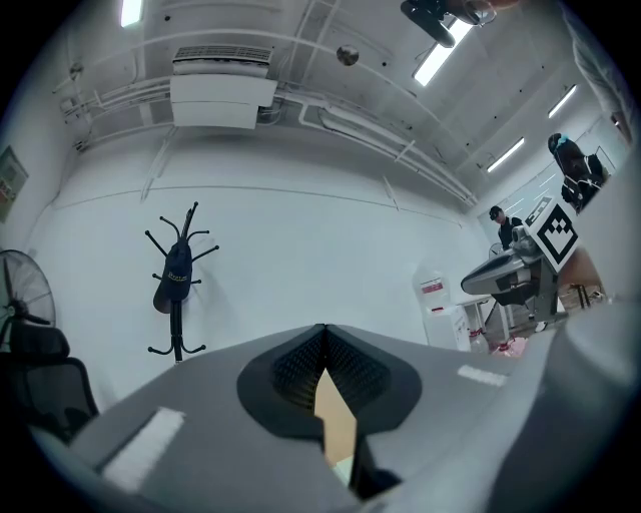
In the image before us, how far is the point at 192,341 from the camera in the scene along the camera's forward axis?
22.40 inches

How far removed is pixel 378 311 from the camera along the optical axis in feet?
3.42

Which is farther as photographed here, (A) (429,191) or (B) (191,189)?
(A) (429,191)

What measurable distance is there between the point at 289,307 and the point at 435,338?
128.2 cm

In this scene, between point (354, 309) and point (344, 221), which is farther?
point (344, 221)

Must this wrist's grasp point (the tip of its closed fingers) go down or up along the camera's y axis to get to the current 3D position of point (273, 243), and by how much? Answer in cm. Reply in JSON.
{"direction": "up", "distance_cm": 10.8}

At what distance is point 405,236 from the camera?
5.080ft

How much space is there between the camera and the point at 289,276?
3.011 ft

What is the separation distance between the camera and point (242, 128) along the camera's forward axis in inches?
56.00

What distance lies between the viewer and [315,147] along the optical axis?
1.70 metres

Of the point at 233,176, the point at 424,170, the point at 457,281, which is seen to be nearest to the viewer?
the point at 233,176

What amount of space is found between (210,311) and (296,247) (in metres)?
0.64

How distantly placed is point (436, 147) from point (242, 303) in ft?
13.68

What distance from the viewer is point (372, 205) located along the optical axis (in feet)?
5.08

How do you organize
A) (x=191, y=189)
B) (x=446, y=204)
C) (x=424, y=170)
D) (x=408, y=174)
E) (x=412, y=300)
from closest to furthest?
(x=191, y=189), (x=412, y=300), (x=424, y=170), (x=408, y=174), (x=446, y=204)

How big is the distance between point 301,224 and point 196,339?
975mm

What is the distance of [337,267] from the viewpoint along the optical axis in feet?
3.50

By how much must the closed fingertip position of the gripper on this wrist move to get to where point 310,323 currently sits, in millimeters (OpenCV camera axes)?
(-77, 366, 734)

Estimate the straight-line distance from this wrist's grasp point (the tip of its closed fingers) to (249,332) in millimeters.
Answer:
807

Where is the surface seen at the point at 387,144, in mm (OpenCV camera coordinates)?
(774, -1296, 1513)

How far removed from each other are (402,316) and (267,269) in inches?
43.09

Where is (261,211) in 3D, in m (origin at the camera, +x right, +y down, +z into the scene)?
(-0.438, -0.292, 1.029)

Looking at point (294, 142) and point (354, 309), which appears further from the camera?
point (294, 142)

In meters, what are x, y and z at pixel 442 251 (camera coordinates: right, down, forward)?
(1.671, -0.004, 1.795)

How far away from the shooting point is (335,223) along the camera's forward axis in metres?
1.23

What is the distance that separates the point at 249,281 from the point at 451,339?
158.1 cm

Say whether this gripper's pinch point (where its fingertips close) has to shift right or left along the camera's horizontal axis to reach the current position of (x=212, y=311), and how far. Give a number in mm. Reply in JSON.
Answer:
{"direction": "left", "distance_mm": 594}
